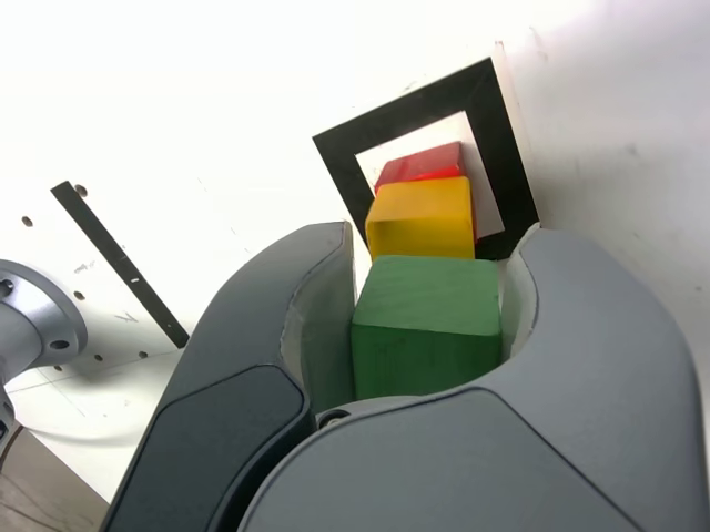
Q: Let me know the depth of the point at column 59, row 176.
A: 0.287 m
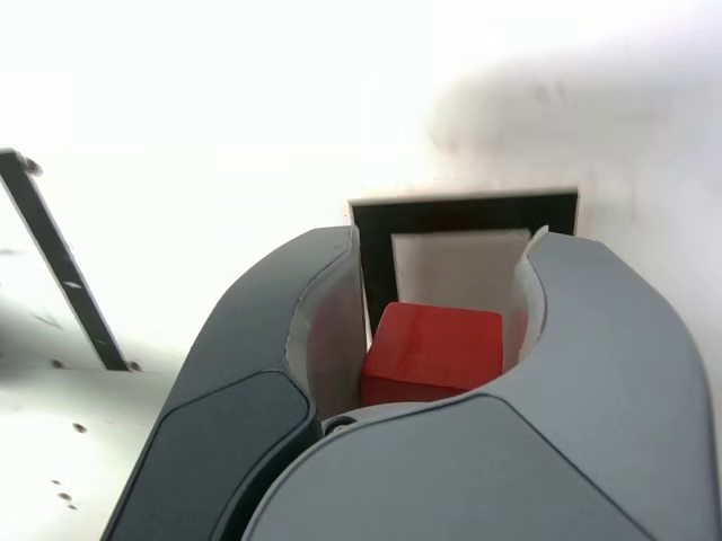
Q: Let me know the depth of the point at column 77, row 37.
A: 0.190 m
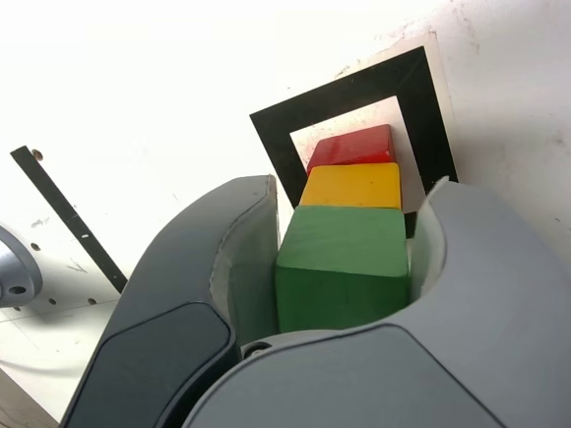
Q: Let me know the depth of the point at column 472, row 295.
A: 0.066 m
